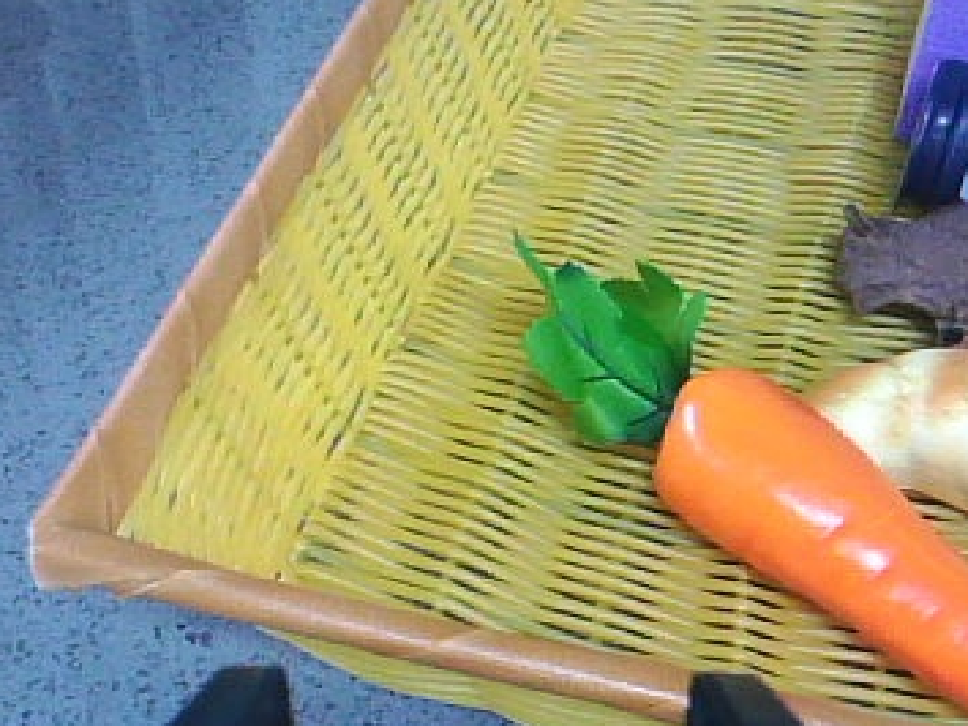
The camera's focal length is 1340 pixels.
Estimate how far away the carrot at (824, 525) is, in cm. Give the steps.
Real span ≈ 3.7 cm
Edge pixels: (773, 580), (879, 467)
Span in the image = √((879 - 773)² + (580 - 467)²) = 155 px
Depth = focal length × real span / span in the image = 1340 × 3.7 / 155 = 32.0 cm
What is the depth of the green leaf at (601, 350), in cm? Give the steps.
Real span ≈ 4.4 cm
Edge pixels: (523, 335), (689, 367)
Span in the image = √((689 - 523)² + (367 - 335)²) = 169 px
Depth = focal length × real span / span in the image = 1340 × 4.4 / 169 = 34.9 cm
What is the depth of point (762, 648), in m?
0.32
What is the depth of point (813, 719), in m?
0.23
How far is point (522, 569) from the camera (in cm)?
32.8
